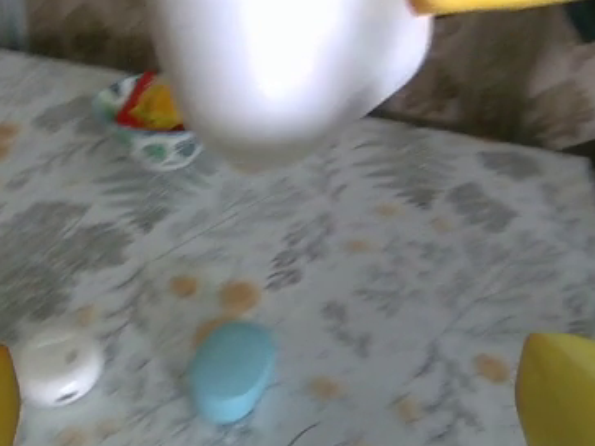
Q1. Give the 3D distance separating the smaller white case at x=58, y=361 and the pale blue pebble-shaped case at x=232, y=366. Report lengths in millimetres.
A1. I'd say 96 millimetres.

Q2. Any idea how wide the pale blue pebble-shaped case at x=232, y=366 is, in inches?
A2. I'd put it at 1.6 inches.

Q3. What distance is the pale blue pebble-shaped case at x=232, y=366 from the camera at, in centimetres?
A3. Close to 34.5 centimetres.

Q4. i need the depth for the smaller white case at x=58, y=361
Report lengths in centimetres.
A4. Roughly 34.7 centimetres from the viewpoint.

